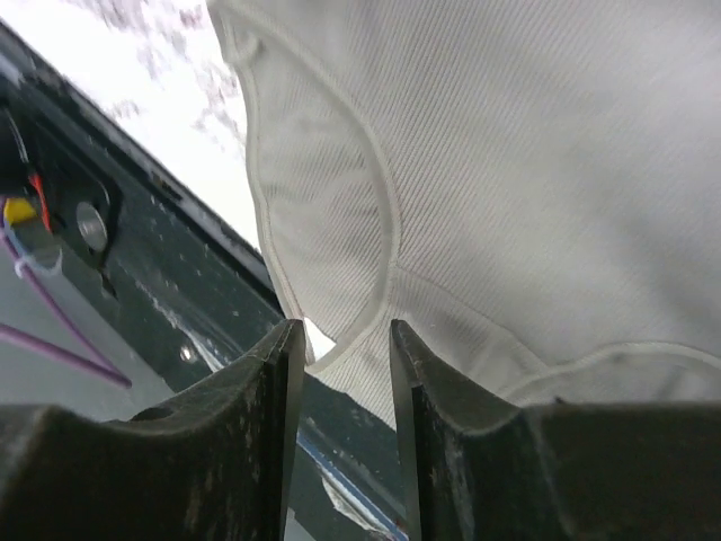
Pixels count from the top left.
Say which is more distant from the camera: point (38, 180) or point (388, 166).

point (38, 180)

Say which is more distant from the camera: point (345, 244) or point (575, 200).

point (345, 244)

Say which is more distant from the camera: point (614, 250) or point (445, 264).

point (445, 264)

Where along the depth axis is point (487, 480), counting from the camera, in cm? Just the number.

4.5

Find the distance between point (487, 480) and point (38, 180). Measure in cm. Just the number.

34.7

